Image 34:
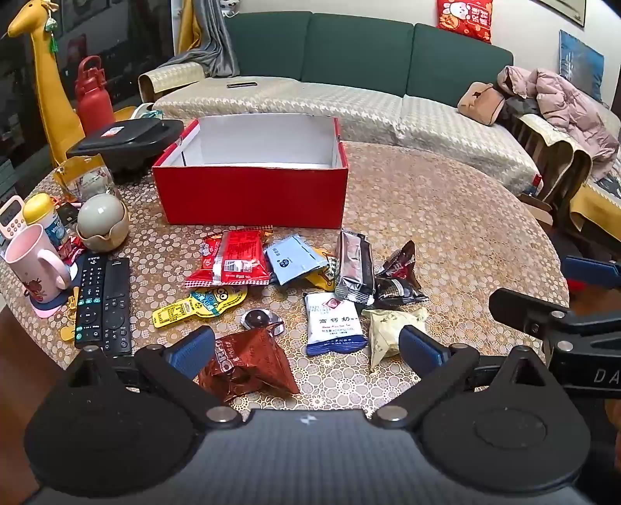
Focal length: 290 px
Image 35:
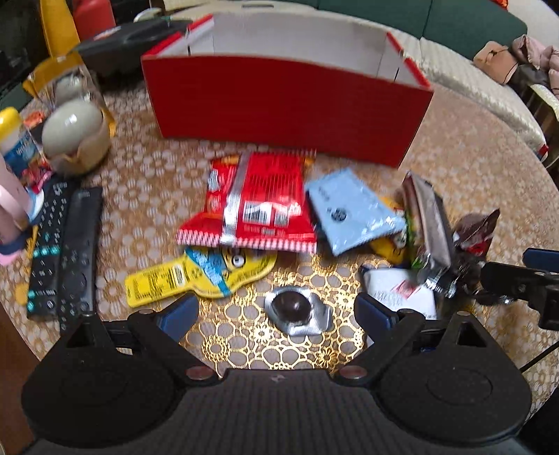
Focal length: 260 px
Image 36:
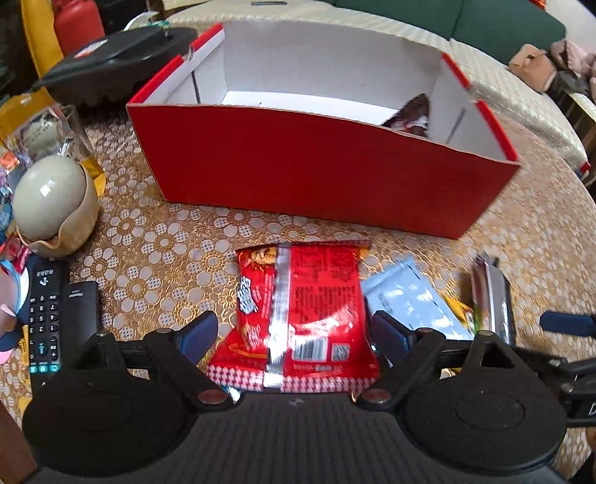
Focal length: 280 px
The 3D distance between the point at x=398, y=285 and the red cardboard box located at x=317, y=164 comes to 97 millimeters.
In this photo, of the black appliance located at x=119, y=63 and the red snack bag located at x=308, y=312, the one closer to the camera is the red snack bag.
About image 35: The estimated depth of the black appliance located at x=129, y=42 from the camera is 272 millimeters.
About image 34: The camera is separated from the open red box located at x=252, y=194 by 386 millimeters.
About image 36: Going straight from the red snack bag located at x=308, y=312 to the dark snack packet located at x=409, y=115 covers 167 millimeters.
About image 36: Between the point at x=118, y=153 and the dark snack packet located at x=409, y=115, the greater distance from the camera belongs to the point at x=118, y=153.
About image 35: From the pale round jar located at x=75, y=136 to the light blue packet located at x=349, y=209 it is 276 millimeters.
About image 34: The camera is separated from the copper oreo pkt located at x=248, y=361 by 234 millimeters.
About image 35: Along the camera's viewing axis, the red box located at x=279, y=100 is 215 millimeters out.
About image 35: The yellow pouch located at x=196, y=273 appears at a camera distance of 182 millimeters.
